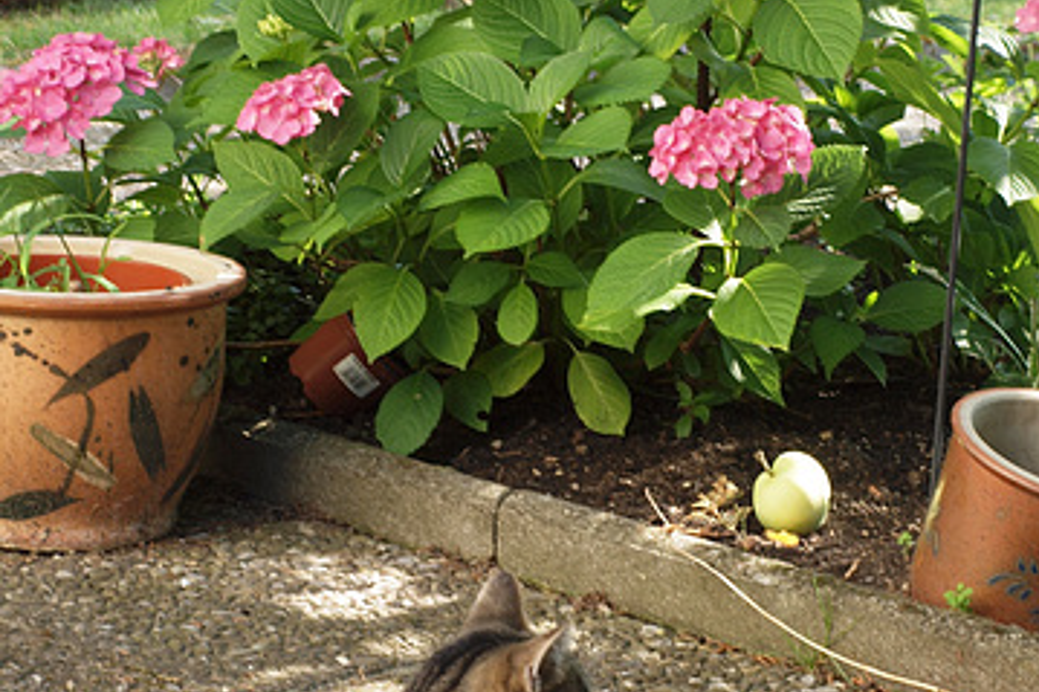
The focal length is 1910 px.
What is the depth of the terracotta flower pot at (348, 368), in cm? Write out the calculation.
Endpoints: (308, 337), (373, 403)
Real size ≈ 20.6 cm
Size in pixels = √((373 − 308)² + (403 − 337)²) = 93 px
Distance from the camera = focal length × real size / size in pixels = 1910 × 20.6 / 93 = 423.1 cm
